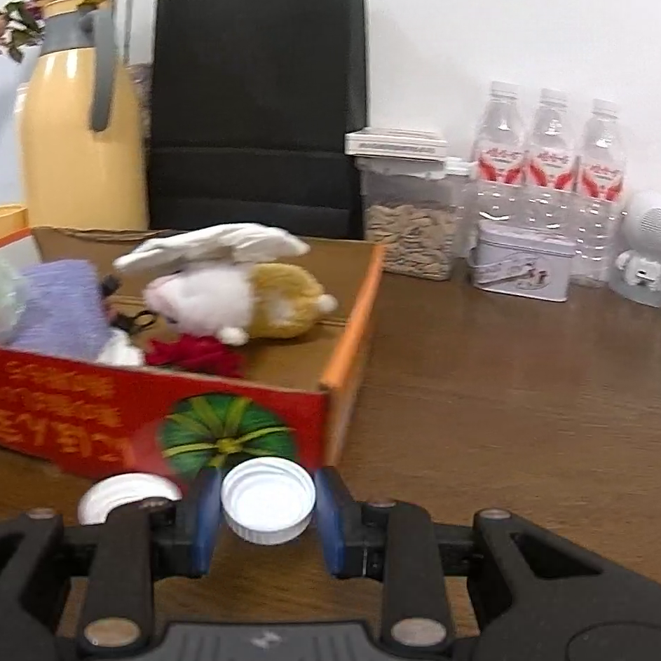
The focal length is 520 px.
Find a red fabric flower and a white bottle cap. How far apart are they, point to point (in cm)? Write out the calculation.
Red fabric flower: at (194, 355), depth ~ 28.1 cm
White bottle cap: at (268, 498), depth ~ 12.4 cm
Difference across the image ~ 5.3 cm
Depth difference = 28.1 - 12.4 = 15.7 cm
Total distance = sqrt(difference across the image**2 + depth difference**2) = sqrt(5.3**2 + 15.7**2) = 16.6 cm
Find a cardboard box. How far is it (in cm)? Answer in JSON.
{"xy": [92, 418], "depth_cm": 21.9}
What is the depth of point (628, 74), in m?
0.449
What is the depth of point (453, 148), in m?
0.578
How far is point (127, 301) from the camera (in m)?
0.456
